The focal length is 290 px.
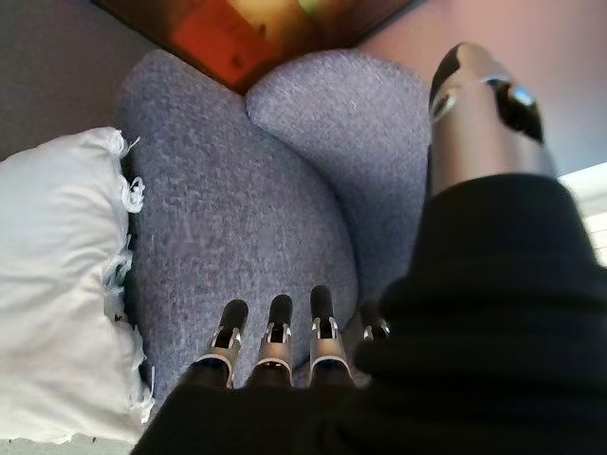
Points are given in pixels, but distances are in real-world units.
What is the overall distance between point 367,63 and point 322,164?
267 mm

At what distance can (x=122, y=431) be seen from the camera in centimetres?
34.2

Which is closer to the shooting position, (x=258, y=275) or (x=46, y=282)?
(x=46, y=282)

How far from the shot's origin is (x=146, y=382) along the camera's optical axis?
0.39 m

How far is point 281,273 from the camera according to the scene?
0.54m

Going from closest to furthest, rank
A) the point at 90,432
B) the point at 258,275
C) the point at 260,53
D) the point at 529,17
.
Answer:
1. the point at 90,432
2. the point at 258,275
3. the point at 529,17
4. the point at 260,53

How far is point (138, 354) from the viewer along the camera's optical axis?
1.292 ft

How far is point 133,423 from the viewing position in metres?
0.35

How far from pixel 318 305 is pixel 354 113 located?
62.4 centimetres

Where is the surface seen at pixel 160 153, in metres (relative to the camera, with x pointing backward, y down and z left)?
(-0.440, -0.119, 0.213)

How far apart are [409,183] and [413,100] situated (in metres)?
0.21

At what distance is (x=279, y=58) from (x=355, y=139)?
0.68m

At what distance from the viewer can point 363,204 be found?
0.87 meters

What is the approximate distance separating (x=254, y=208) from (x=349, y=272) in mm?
377

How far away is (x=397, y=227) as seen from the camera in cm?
82.7

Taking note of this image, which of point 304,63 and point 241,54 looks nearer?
point 304,63

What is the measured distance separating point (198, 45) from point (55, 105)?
22.22 inches

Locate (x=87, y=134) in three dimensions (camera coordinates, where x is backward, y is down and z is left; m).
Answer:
(-0.409, -0.137, 0.300)

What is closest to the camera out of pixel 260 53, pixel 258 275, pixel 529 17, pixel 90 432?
pixel 90 432

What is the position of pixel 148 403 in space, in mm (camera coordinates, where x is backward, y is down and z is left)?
(-375, 220, 198)

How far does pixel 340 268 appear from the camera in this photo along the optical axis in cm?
75.6

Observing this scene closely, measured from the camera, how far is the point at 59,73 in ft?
2.41
